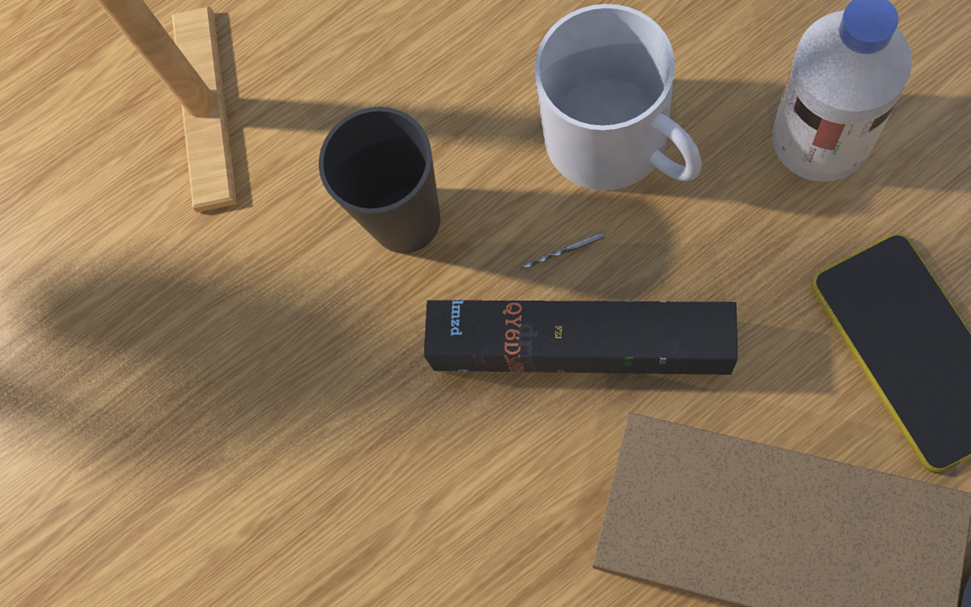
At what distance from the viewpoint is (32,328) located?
2.659 feet

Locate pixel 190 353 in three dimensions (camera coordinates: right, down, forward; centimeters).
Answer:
(-20.5, 3.5, 79.2)

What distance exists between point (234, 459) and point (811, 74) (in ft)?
1.460

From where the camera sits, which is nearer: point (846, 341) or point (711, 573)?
point (711, 573)

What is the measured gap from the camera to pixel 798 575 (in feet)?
2.210

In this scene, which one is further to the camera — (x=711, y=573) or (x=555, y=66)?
(x=555, y=66)

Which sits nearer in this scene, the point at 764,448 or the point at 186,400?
the point at 764,448

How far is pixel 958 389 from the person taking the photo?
0.720 m

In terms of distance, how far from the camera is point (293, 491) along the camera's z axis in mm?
757

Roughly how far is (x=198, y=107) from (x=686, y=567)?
462 millimetres

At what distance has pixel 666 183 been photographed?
2.586ft

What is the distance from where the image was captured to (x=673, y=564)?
2.242 ft

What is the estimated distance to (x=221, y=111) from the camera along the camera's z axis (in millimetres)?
830

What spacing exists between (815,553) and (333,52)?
48.6cm

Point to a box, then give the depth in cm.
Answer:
(582, 336), 71.9 cm

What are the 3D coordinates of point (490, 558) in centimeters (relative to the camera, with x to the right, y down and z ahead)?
(0.3, 16.4, 73.0)

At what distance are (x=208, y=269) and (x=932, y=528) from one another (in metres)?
0.506

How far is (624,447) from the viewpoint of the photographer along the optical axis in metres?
0.706
